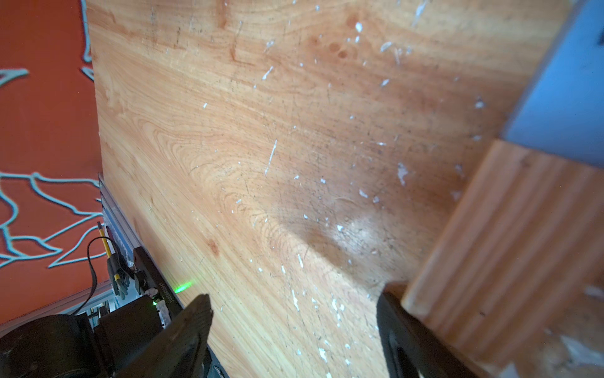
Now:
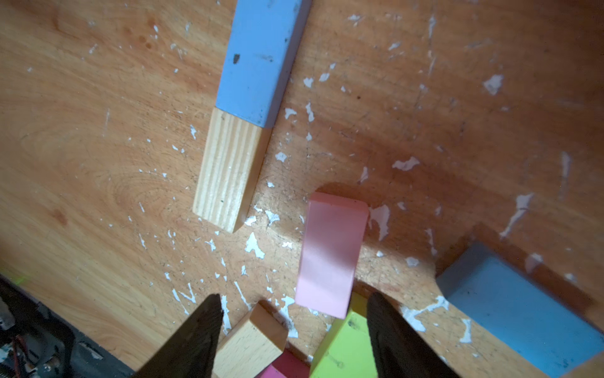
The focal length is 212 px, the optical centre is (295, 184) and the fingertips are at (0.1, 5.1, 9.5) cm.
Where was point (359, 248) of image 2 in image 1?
out of view
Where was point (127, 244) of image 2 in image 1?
[276, 296]
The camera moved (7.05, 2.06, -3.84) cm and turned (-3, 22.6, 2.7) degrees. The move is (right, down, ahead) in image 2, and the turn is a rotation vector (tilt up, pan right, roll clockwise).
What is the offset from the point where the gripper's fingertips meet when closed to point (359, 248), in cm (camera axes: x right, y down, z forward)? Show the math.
Same point in image 1: out of view, so can't triangulate
Depth ~ 10.5 cm
Right of the camera ~ 3.1 cm
Down from the camera ~ 2.9 cm
Offset = (right, down, depth) - fingertips = (3.1, 2.9, 10.5) - (0.1, 5.1, 9.5) = (3.0, -2.2, 1.0) cm
Is that point where the fingertips would close? no
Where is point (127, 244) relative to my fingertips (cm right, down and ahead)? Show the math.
Same point in image 1: (276, 296)
Lens distortion: small
Corrected for the turn = (276, 296) rotated by (3, -22.6, -2.7) degrees = (191, 297)
Shift in x = 191 - 127 = 64 px
Pixels from centre = 191 - 295 = -104 px
Depth = (focal length * move right - pixels from centre * move ahead) / shift = (212 * 7.05 - (-104) * (-3.84)) / 64 = (1494.6 - 399.36) / 64 = 1095.24 / 64 = 17.1 cm
Right of the camera ~ -13.6 cm
Down from the camera ~ 4.5 cm
Offset = (right, down, depth) - fingertips = (-13.6, 4.5, 17.1) - (0.1, 5.1, 9.5) = (-13.7, -0.6, 7.6) cm
Is that point where the fingertips would close? no
